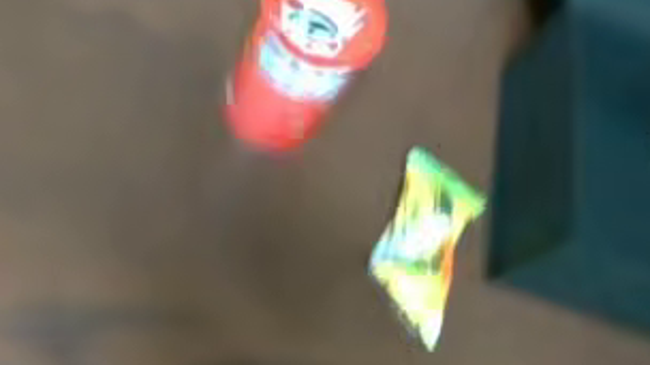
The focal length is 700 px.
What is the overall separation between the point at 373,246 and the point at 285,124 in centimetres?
9.6

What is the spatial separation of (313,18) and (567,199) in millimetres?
175

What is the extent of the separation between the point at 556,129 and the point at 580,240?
7.4 centimetres

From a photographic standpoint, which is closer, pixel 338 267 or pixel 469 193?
pixel 338 267

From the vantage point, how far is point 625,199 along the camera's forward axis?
539 millimetres

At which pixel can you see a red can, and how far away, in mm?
(306,50), 369 mm

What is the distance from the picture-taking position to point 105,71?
0.431 meters

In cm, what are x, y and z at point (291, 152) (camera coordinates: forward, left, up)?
(45.6, 2.3, 2.0)

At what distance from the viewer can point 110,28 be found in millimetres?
447

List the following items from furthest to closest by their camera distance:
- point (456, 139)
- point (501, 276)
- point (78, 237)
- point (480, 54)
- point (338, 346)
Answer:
point (480, 54) > point (456, 139) > point (501, 276) > point (338, 346) > point (78, 237)

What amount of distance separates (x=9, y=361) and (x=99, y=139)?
142mm

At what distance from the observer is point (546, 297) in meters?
0.470

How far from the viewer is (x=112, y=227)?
0.390 meters

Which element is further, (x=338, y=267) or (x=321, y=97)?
(x=338, y=267)

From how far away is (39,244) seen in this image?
14.55 inches

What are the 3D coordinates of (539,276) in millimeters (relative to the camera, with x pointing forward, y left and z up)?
(447, -127, -57)

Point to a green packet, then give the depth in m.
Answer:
(426,244), 0.423 m

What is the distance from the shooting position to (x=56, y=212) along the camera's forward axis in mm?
381

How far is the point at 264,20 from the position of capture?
1.228 ft
